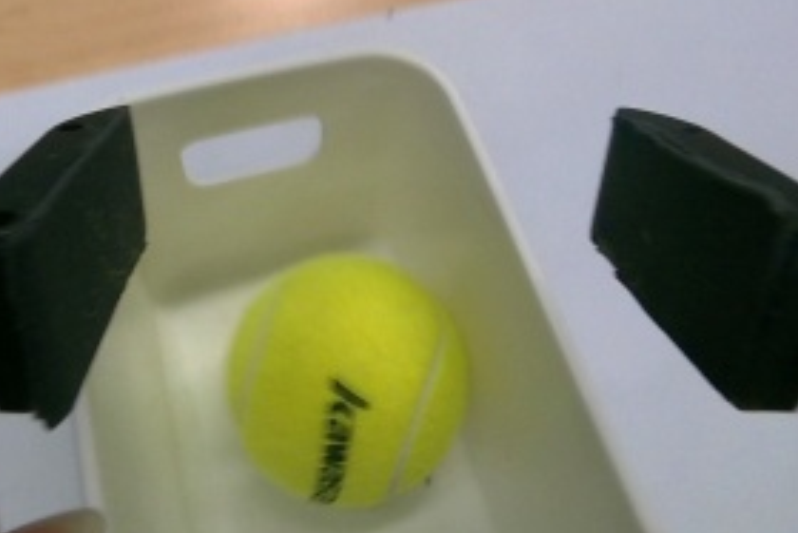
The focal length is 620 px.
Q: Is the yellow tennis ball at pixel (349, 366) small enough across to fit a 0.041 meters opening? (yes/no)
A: No.
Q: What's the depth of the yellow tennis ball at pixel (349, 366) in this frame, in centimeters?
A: 14.8
